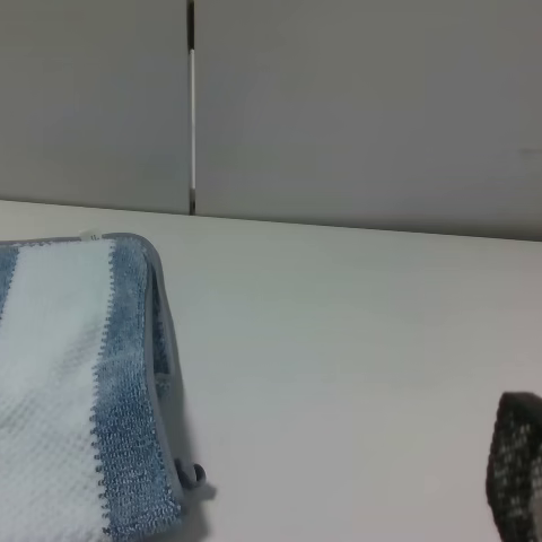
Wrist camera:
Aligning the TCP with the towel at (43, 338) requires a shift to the left.
